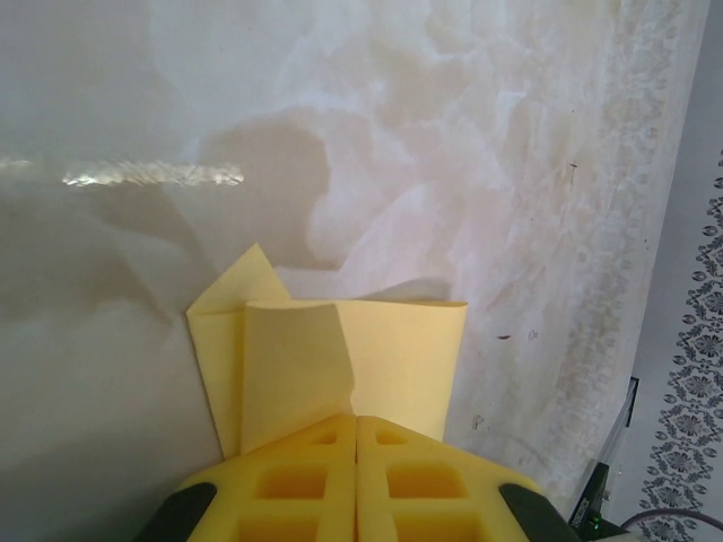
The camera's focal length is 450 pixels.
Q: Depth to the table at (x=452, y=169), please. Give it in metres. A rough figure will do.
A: 0.11 m
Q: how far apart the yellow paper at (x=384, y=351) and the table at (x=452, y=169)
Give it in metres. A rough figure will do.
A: 0.05 m
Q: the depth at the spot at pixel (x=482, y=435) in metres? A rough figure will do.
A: 0.17 m
